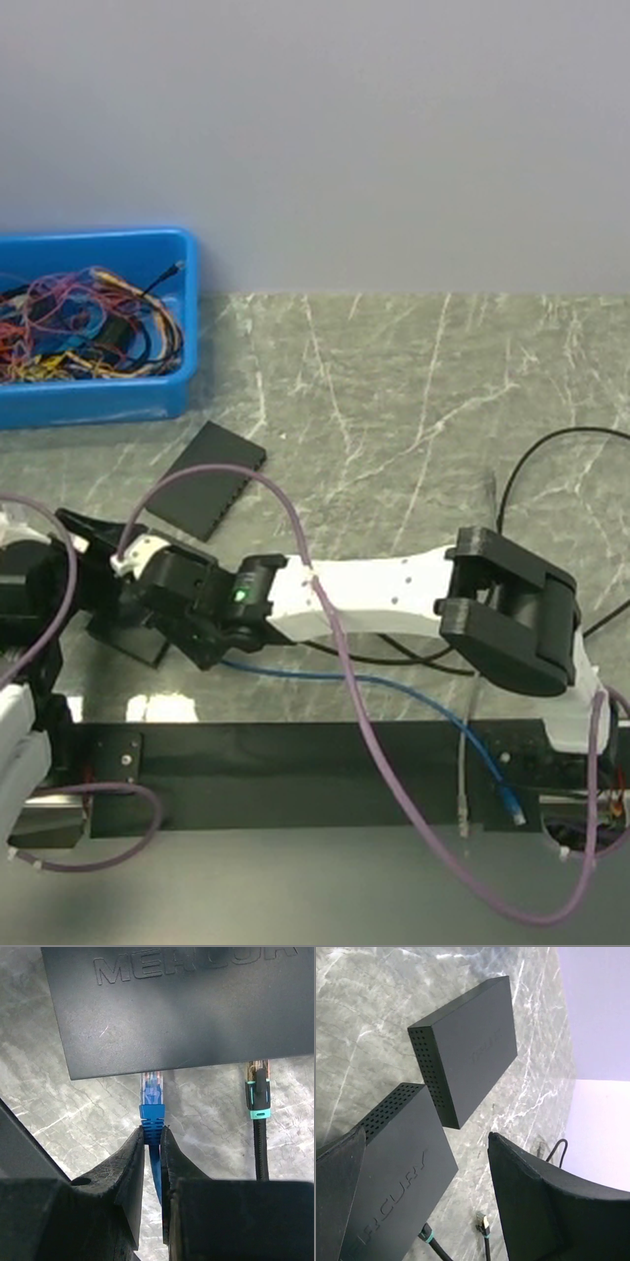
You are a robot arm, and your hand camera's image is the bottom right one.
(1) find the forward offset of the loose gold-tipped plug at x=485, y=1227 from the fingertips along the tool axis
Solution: The loose gold-tipped plug at x=485, y=1227 is 1.4 cm ahead.
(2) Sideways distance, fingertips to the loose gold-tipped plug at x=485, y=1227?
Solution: Roughly 7.4 cm right.
